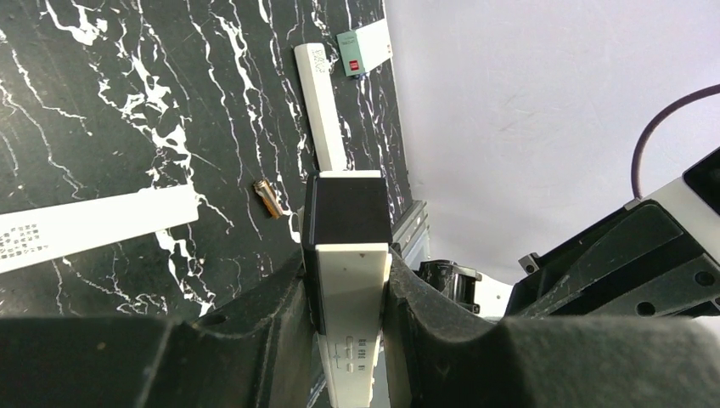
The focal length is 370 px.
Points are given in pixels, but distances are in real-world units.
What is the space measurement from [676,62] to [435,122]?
379mm

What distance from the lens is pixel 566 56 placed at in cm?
60.7

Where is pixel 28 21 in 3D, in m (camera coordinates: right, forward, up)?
(-0.174, 0.195, 0.100)

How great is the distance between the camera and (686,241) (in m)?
0.20

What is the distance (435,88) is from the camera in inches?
28.39

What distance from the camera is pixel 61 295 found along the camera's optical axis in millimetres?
206

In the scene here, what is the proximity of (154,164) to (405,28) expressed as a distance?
59.9 centimetres

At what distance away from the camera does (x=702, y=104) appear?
553mm

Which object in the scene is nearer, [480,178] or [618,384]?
[618,384]

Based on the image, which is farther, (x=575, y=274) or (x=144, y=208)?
(x=144, y=208)

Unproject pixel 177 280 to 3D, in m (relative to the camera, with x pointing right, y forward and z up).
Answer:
(-0.132, 0.273, -0.055)

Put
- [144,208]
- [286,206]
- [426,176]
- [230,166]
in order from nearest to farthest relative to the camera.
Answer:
[144,208]
[230,166]
[286,206]
[426,176]

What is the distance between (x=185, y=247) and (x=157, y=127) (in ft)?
0.30

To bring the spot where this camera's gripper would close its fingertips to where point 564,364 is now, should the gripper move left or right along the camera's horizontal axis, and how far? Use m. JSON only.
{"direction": "right", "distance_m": 0.021}

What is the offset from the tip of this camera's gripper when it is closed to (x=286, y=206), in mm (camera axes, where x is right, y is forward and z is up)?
(-69, 242, 18)

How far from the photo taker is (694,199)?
215mm

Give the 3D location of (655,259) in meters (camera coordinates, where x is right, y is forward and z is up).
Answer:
(0.173, 0.207, -0.030)

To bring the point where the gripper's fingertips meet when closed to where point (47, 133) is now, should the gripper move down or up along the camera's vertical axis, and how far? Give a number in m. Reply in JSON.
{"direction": "up", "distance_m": 0.058}

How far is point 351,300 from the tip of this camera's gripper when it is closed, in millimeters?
36

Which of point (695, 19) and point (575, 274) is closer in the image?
point (575, 274)

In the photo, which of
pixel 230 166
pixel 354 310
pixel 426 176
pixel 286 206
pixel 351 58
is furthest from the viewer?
pixel 426 176

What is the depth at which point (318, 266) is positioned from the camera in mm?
103

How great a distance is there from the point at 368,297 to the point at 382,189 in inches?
1.35

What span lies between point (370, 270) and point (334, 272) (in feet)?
0.03

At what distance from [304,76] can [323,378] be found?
35.6cm

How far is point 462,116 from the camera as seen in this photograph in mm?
716

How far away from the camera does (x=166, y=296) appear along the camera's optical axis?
0.871ft
